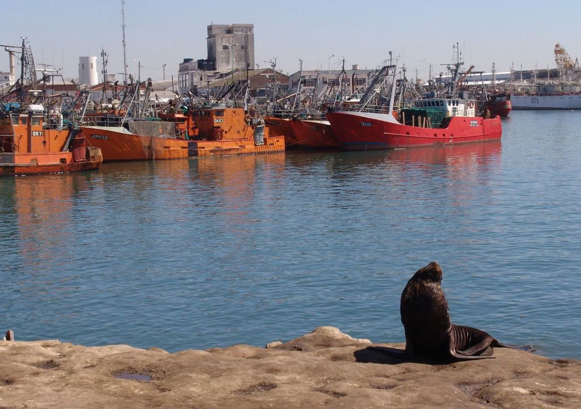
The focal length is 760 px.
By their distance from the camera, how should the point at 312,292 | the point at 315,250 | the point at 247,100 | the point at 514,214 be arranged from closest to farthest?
the point at 312,292, the point at 315,250, the point at 514,214, the point at 247,100

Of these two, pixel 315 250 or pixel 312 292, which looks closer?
pixel 312 292

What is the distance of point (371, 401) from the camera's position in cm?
720

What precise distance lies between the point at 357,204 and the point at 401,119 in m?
30.5

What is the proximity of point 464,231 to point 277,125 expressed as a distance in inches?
1429

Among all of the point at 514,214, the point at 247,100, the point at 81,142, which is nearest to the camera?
the point at 514,214

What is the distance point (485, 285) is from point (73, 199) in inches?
818

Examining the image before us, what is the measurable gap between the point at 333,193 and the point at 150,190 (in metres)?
8.66

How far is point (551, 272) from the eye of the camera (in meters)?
17.4

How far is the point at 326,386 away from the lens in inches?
310

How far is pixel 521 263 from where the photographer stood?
60.2ft

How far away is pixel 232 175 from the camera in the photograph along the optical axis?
135 ft

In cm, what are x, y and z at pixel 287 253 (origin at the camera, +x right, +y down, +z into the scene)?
(-8, 129, 2028)

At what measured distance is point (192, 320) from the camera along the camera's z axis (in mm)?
14195

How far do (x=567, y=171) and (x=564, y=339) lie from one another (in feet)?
94.4

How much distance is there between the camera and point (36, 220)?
26906 mm

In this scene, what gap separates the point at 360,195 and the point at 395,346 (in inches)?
879

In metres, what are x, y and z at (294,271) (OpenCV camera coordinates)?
(0.09, 1.58, 18.06)

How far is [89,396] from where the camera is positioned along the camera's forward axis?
7.30m

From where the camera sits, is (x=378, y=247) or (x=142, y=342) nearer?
(x=142, y=342)

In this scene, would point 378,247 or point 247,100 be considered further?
point 247,100

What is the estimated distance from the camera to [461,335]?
966cm

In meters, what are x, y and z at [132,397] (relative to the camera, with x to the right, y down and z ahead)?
(-1.54, 1.87, 7.42)
